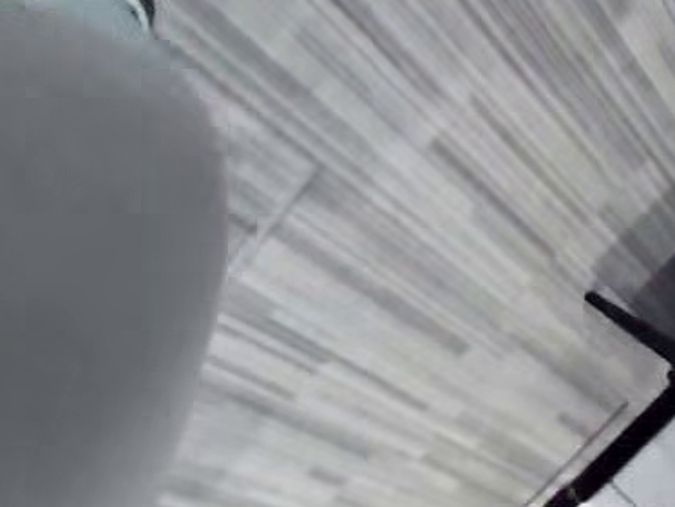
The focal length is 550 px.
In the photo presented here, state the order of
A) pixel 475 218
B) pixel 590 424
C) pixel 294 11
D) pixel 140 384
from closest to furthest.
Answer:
pixel 140 384 → pixel 294 11 → pixel 475 218 → pixel 590 424

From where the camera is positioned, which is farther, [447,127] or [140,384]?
[447,127]

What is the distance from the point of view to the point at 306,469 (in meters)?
0.97

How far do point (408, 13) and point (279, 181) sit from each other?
0.902 feet

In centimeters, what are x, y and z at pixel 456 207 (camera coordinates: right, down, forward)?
(18.0, -7.3, 86.2)

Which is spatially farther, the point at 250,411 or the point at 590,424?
the point at 590,424

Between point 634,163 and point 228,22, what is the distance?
0.77 meters

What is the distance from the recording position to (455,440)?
1097mm

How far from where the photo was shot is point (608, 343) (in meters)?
1.16

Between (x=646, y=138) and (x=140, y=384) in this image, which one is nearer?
(x=140, y=384)

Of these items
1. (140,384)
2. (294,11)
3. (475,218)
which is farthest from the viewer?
(475,218)

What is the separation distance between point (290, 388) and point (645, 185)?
0.74 meters

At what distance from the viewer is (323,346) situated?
852 millimetres

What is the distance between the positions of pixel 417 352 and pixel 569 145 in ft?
1.37

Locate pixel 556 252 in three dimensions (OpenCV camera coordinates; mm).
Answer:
(369, -5, 992)

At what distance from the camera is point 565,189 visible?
0.97m

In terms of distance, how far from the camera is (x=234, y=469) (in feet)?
2.95

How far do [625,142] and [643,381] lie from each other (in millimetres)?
550

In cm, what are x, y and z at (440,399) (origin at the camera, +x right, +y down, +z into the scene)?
(17.7, 25.3, 102.4)

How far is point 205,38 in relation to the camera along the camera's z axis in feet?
1.96

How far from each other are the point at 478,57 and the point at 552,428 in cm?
79.2

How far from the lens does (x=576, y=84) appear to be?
87.5 centimetres

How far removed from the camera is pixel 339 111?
71.3 cm
